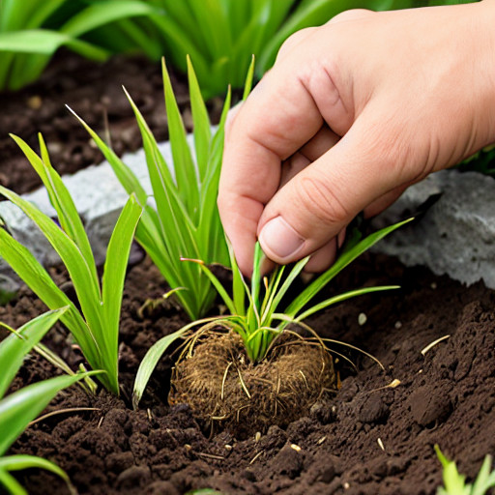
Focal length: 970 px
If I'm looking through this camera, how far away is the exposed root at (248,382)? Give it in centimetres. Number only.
35.8
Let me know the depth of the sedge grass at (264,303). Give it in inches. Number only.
14.2
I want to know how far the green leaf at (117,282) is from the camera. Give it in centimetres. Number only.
34.7
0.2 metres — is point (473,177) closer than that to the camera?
No.
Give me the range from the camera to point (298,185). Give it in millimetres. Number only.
360
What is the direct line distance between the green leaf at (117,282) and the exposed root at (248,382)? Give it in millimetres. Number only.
61
